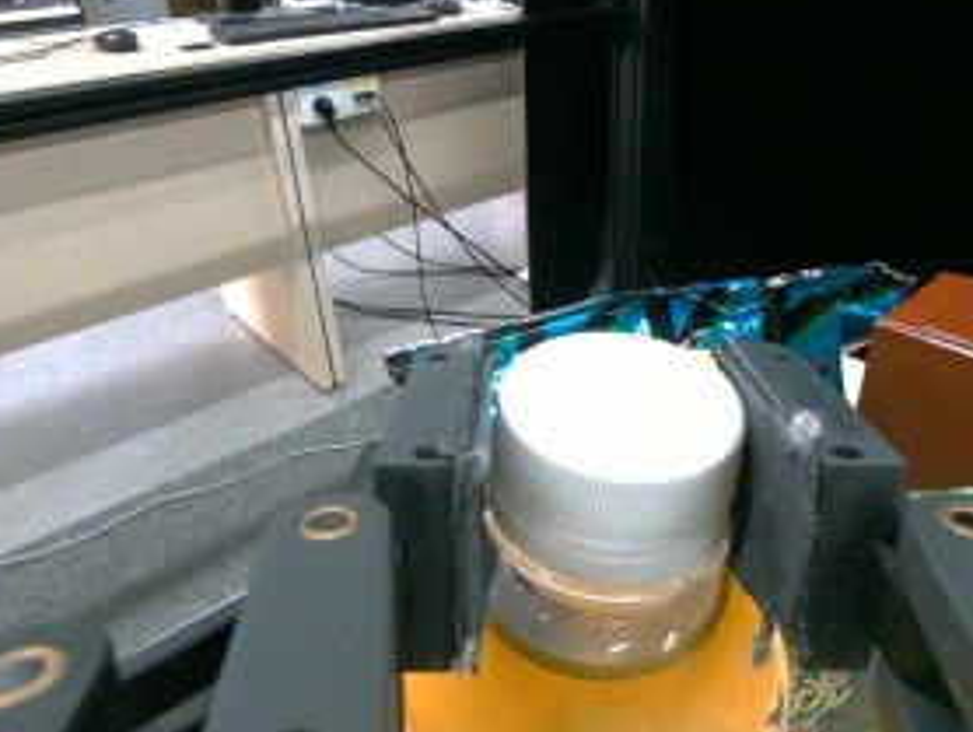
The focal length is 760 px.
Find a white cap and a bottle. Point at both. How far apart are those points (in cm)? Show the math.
White cap: pixel (617, 439), depth ≈ 7.9 cm
Bottle: pixel (631, 674), depth ≈ 8.4 cm
Difference in the image plane ≈ 2.7 cm
Depth difference = 8.4 - 7.9 = 0.5 cm
Total distance = sqrt(difference in the image plane^2 + depth difference^2) = sqrt(2.7^2 + 0.5^2) = 2.7 cm
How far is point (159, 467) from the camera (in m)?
1.51
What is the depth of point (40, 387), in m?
1.76
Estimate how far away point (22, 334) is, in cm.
125.7
